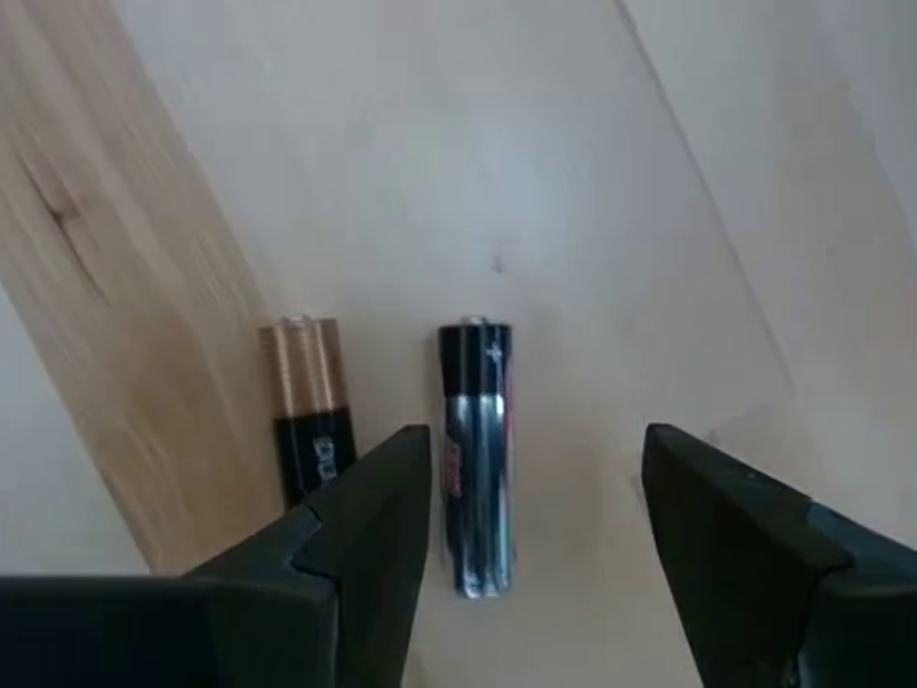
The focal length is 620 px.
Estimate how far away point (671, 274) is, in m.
0.130
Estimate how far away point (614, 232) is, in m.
0.128
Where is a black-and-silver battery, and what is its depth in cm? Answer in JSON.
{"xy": [474, 341], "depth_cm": 11.3}
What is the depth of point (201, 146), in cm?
11.3
